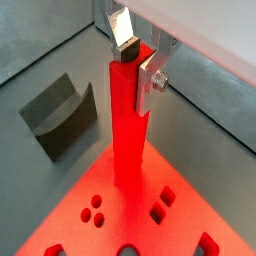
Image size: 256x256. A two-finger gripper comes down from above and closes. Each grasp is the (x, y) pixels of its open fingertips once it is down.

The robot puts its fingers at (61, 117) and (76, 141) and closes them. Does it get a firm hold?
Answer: Yes

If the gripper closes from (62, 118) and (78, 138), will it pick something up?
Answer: Yes

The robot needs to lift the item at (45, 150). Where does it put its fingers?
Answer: [[69, 107], [90, 124]]

